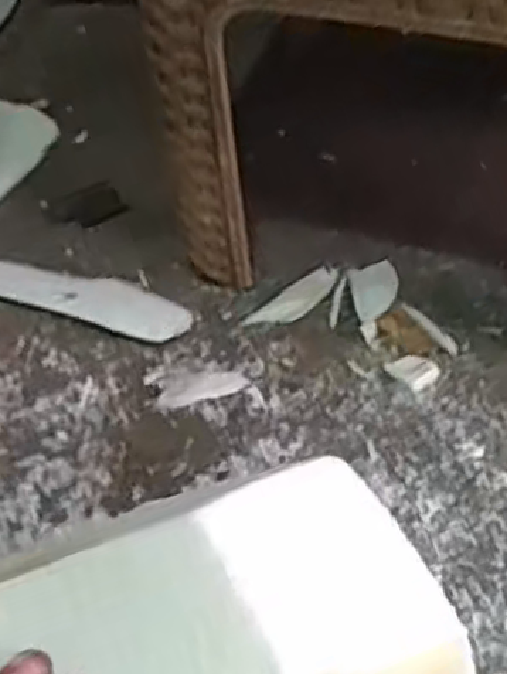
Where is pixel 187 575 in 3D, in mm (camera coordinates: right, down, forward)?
(-26, 95, 385)

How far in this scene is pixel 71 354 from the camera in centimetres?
65.9

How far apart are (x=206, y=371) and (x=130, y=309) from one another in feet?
0.251

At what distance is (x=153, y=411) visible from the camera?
0.620 meters

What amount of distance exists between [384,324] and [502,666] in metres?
0.235

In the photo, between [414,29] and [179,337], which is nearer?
[414,29]

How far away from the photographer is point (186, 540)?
391 mm

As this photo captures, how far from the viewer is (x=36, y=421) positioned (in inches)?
24.92

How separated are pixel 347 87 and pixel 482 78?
0.335ft

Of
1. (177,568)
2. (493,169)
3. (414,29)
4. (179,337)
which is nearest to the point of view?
(177,568)

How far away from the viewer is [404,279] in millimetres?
647

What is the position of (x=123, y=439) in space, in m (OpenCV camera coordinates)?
(-0.080, 0.065, 0.613)

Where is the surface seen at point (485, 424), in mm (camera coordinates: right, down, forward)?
(143, 54, 580)

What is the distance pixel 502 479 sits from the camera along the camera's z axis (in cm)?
55.6

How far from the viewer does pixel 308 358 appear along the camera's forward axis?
62.7 centimetres

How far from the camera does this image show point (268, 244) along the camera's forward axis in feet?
2.318

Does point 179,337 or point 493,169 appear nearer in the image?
point 179,337

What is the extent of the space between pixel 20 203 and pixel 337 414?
0.315 meters

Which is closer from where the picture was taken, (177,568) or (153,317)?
(177,568)

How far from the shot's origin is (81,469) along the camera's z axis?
605 mm

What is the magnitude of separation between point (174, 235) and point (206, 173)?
0.118 m

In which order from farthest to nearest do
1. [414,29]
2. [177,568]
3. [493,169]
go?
1. [493,169]
2. [414,29]
3. [177,568]

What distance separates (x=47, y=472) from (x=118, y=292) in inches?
5.51
